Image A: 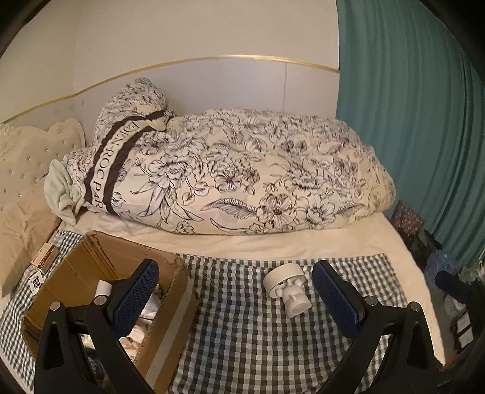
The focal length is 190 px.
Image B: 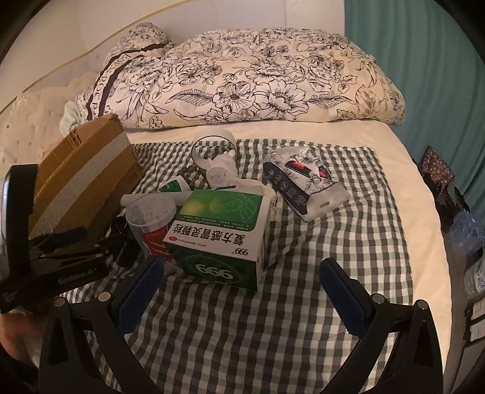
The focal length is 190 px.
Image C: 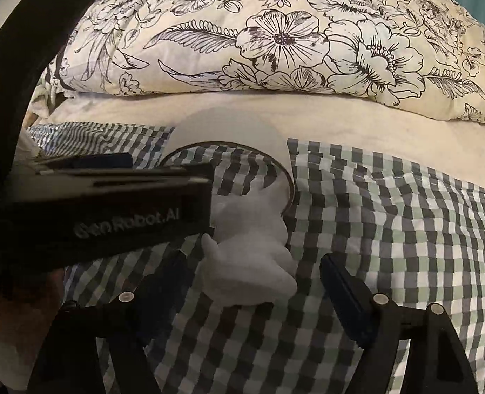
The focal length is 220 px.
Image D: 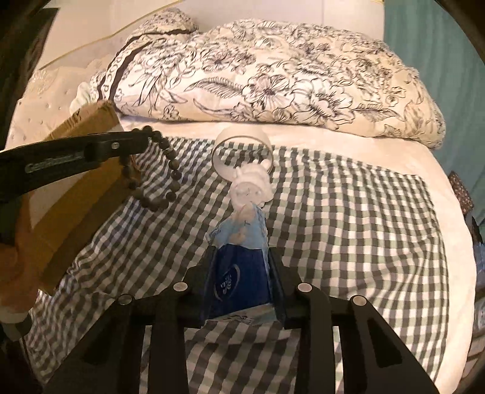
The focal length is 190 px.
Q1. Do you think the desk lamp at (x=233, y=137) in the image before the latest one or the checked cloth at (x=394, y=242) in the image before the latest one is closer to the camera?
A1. The desk lamp

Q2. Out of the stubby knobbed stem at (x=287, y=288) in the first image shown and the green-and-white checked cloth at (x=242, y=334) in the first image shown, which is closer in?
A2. The green-and-white checked cloth

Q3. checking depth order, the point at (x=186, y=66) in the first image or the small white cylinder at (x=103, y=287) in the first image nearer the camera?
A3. The small white cylinder at (x=103, y=287) in the first image

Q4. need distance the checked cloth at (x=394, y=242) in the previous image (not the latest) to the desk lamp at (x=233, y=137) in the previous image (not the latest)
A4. 11.9 cm

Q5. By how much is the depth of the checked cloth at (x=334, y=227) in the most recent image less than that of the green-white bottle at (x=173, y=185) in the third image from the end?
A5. 7.3 cm

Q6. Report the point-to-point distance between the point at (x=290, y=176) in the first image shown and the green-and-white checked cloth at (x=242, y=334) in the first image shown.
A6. 40.4 cm

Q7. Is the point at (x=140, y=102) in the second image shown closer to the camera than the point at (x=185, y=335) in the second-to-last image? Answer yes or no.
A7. No

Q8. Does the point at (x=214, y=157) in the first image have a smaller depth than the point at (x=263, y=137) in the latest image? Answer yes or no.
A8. No

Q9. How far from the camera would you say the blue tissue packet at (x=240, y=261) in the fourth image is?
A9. 10.0 cm

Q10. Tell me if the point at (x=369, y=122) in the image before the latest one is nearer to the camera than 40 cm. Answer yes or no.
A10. Yes

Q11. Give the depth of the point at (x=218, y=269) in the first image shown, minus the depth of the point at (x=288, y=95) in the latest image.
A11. 9.2 cm

